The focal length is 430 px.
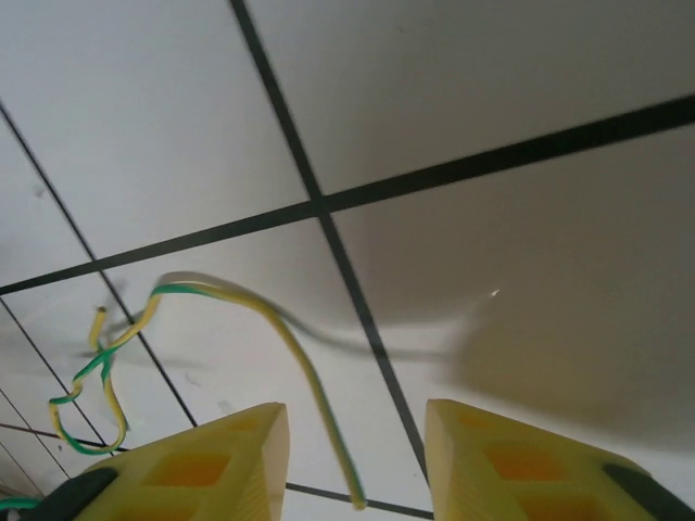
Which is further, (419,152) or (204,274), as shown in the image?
(204,274)

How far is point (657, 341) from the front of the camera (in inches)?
2.93

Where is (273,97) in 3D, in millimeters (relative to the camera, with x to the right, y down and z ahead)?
(-15, -34, 87)

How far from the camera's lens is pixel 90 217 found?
0.14 meters

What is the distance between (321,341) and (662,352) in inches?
2.91

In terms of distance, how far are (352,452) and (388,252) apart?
2.86 inches

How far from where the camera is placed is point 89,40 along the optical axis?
0.336ft

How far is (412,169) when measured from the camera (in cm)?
8.1

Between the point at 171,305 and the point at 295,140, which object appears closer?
the point at 295,140

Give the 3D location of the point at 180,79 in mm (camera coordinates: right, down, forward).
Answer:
(-37, -42, 95)

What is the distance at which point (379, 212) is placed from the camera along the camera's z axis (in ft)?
0.29

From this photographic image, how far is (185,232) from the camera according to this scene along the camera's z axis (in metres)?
0.12

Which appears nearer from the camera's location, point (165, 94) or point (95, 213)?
point (165, 94)

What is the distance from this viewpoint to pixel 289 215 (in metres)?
0.10

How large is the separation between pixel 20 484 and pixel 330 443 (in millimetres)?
426

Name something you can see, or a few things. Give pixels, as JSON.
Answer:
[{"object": "green-yellow wire", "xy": [302, 357]}]

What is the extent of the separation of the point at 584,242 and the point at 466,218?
20 mm

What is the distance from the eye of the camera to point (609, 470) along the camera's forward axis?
0.06m
